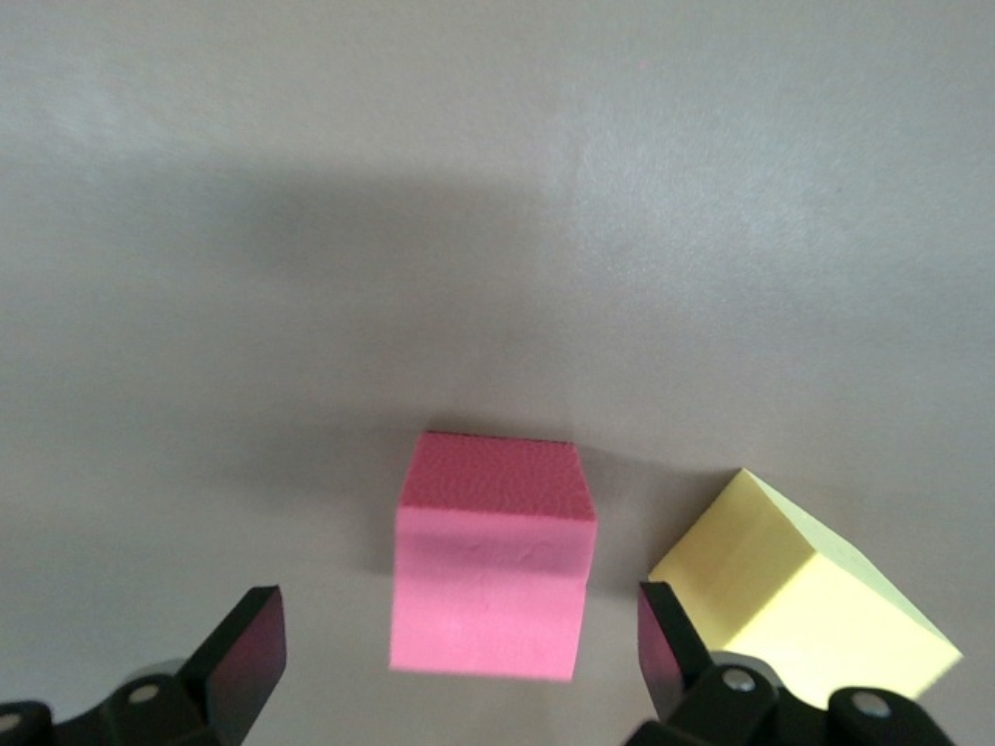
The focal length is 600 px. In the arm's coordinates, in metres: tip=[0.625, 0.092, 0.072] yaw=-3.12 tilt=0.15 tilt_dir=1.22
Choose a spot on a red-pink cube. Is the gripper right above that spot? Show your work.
Red-pink cube: pixel (495, 529)
Spot straight below the gripper: (468, 554)
Offset right in the image ≈ 0.008 m
Offset up in the image ≈ 0.008 m
Image right, in the arm's axes = (cos(yaw), sin(yaw)) = (cos(-3.12), sin(-3.12)) = (-1.000, -0.022)
Image up, in the arm's axes = (-sin(yaw), cos(yaw)) = (0.022, -1.000)
Move = offset right * image right + offset up * image up = 0.008 * (-1.000, -0.022) + 0.008 * (0.022, -1.000) = (-0.008, -0.008) m
Target = tip + move = (0.625, 0.092) + (-0.008, -0.008) = (0.617, 0.084) m
Length of the move = sqrt((-0.008)^2 + (-0.008)^2) = 0.011 m
Lined up (within 0.02 m)? 0.011 < 0.02, so yes
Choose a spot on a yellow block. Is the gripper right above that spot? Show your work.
Yellow block: pixel (771, 589)
Spot straight below the gripper: (468, 554)
Offset right in the image ≈ 0.095 m
Offset up in the image ≈ -0.014 m
Image right, in the arm's axes = (cos(yaw), sin(yaw)) = (cos(-3.12), sin(-3.12)) = (-1.000, -0.022)
Image up, in the arm's axes = (-sin(yaw), cos(yaw)) = (0.022, -1.000)
Move = offset right * image right + offset up * image up = 0.095 * (-1.000, -0.022) + (-0.014) * (0.022, -1.000) = (-0.095, 0.012) m
Target = tip + move = (0.625, 0.092) + (-0.095, 0.012) = (0.530, 0.104) m
Length of the move = sqrt((-0.095)^2 + 0.012^2) = 0.096 m
Lined up (within 0.02 m)? 0.096 >= 0.02, so no
